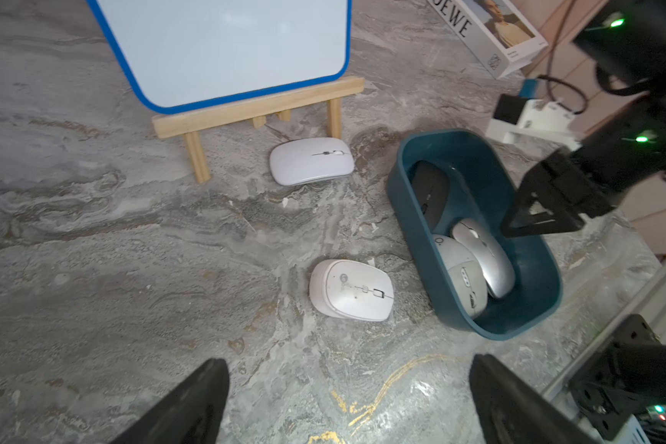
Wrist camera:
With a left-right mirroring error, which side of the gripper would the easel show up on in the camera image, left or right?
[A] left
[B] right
[B]
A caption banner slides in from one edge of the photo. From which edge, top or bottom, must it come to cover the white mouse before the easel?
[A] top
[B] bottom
[B]
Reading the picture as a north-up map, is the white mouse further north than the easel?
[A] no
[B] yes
[A]
